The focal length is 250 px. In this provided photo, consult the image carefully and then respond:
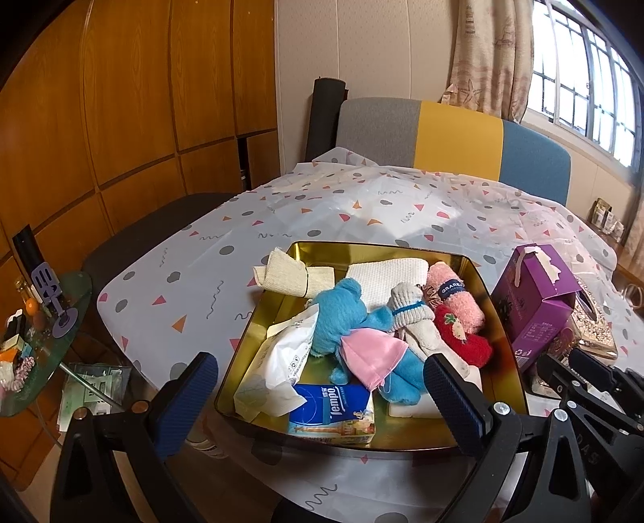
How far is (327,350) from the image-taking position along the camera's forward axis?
245 mm

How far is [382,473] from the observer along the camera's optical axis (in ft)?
0.534

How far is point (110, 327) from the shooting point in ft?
1.032

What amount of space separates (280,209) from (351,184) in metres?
0.222

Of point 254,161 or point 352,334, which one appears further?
point 254,161

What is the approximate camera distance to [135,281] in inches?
15.42

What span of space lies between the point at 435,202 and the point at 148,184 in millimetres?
994

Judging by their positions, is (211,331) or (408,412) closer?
(408,412)

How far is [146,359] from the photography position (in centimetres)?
26.5

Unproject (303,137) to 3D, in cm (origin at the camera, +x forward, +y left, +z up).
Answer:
(133.2, 10.1, 87.8)

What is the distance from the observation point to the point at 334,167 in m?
0.908

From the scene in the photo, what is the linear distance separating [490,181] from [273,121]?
49.45 inches

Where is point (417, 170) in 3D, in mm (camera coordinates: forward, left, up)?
(873, -397, 446)

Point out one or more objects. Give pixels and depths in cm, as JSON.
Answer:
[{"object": "gold tray", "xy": [495, 330], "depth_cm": 23.3}]

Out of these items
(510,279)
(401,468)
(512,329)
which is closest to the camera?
(401,468)

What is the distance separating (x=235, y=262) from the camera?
0.428 meters

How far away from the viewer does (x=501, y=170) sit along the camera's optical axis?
73.4cm

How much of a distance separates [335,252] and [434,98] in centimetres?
114.2
